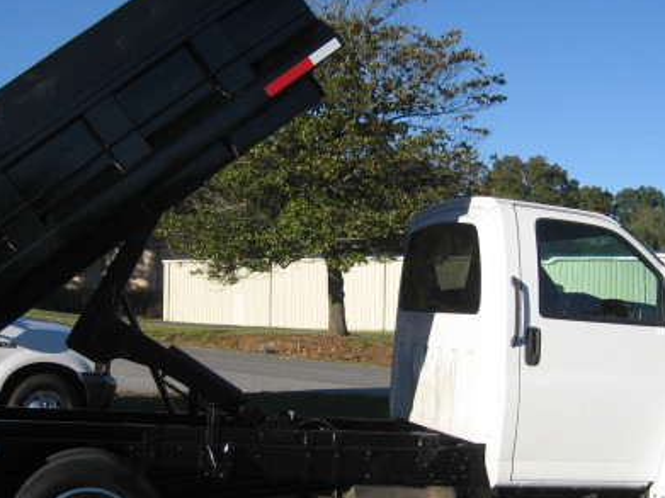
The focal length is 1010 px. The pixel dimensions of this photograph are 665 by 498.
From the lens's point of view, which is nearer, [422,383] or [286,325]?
[422,383]

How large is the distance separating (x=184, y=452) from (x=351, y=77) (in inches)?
759

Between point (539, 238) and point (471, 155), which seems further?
point (471, 155)

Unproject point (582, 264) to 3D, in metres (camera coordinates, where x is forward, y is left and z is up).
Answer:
(6.12, -1.51, -0.09)

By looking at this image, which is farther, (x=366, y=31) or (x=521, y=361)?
(x=366, y=31)

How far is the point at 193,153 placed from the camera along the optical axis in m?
5.20

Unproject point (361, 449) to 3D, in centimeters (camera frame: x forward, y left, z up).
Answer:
(575, -17, -115)

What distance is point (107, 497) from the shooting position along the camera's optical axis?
5215 mm

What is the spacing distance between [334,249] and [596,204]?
4470cm

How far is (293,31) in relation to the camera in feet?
17.3

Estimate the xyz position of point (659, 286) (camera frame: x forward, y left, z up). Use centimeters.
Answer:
(618, -200, -23)

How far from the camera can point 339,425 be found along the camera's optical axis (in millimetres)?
6825

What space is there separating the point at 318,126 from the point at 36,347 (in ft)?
45.2

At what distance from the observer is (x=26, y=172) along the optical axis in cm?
484

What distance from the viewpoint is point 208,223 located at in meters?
25.2

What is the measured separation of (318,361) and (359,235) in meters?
3.16

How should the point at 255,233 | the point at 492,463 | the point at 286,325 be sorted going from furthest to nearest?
the point at 286,325
the point at 255,233
the point at 492,463

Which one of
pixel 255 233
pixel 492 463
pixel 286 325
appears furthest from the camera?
pixel 286 325

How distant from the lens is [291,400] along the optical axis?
1425 cm

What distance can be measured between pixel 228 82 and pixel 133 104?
491mm

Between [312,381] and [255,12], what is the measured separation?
13.3m

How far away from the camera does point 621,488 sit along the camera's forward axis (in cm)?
605

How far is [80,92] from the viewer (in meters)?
4.92
